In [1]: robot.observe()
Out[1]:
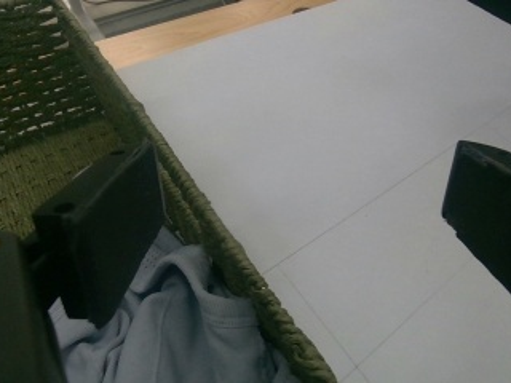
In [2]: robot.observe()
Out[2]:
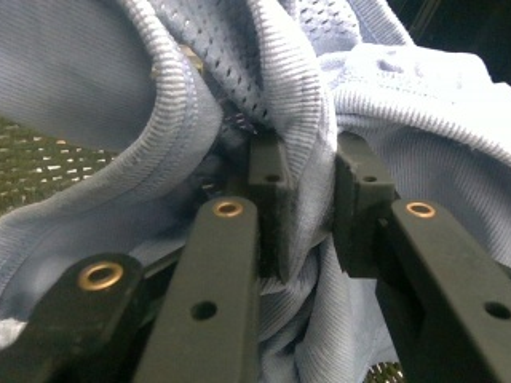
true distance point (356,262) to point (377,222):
13 mm.
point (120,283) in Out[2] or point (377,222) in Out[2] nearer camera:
Point (120,283) in Out[2].
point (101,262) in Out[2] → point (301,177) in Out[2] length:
54 mm.
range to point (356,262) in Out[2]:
91 mm.
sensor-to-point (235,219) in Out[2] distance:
76 mm.
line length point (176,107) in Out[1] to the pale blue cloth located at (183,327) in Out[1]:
241 mm.
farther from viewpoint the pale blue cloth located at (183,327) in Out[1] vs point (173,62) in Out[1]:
Point (173,62) in Out[1].
